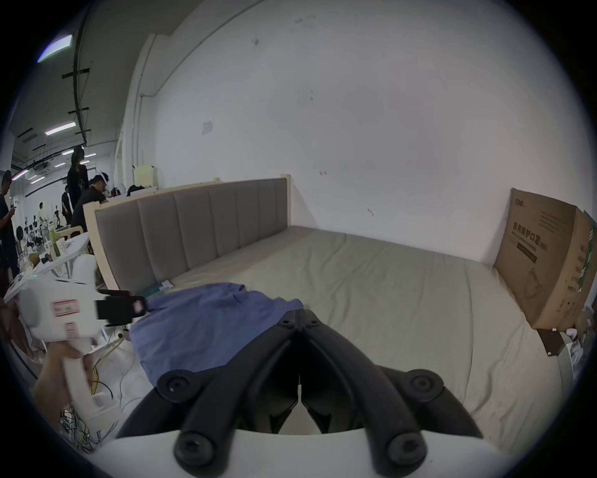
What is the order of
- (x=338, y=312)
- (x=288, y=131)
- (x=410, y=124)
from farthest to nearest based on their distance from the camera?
1. (x=288, y=131)
2. (x=410, y=124)
3. (x=338, y=312)

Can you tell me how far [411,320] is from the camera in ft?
1.36

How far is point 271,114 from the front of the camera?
3.718 ft

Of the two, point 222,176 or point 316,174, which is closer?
point 316,174

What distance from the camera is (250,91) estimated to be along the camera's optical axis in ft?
3.74

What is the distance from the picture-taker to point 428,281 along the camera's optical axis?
58.6 centimetres

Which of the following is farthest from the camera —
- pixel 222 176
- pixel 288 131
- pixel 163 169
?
pixel 163 169

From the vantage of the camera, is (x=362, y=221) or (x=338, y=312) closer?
(x=338, y=312)

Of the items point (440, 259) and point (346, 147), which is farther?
point (346, 147)

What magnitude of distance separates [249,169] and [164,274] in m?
1.12

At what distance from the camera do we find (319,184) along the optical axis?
114.2 centimetres

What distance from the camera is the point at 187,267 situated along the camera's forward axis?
67.0 cm

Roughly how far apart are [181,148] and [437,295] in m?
2.97

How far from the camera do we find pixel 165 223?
1.811 feet

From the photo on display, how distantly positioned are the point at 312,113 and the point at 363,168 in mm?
516

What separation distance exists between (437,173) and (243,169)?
4.798 ft

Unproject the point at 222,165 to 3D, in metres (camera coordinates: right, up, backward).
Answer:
(-0.764, 0.744, -1.569)

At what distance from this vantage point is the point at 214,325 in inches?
16.17

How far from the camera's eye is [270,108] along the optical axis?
112.0 cm

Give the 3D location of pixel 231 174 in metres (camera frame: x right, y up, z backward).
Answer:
(-0.637, 0.616, -1.538)

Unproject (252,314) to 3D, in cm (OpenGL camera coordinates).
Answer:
(-13.3, -21.6, -46.6)

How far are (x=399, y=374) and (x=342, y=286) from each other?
570 mm

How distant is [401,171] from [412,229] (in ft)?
1.14
